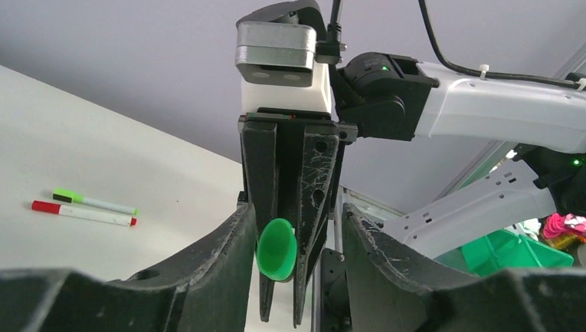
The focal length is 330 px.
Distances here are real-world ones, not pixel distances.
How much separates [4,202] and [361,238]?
1.639ft

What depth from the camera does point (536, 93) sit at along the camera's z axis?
282mm

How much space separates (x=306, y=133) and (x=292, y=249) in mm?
71

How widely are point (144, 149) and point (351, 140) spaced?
0.48 meters

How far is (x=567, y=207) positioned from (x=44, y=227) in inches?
23.84

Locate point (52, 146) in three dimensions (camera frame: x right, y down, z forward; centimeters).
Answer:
(-37.1, -3.1, 51.4)

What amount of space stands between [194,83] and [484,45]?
548 millimetres

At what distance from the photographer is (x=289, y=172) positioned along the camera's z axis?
225 millimetres

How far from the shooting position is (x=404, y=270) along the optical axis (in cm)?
7.4

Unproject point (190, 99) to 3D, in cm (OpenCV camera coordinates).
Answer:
(-20.7, -13.5, 67.2)

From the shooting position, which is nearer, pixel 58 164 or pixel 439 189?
pixel 58 164

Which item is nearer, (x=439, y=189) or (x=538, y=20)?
(x=538, y=20)

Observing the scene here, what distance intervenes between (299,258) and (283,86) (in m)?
0.11

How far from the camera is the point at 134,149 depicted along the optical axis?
0.58 m

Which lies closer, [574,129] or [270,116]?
[270,116]

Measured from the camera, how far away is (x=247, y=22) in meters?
0.17

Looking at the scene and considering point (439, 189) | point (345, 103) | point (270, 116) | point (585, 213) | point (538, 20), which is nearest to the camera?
point (270, 116)

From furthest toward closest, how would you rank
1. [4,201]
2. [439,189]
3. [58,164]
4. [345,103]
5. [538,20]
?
[439,189]
[538,20]
[58,164]
[4,201]
[345,103]

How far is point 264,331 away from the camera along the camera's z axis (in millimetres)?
438

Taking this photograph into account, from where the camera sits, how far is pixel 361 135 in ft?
0.94

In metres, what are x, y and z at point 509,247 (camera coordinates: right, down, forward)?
(0.448, 0.168, 0.663)

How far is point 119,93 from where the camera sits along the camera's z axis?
0.67 m

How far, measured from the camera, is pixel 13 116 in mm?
525
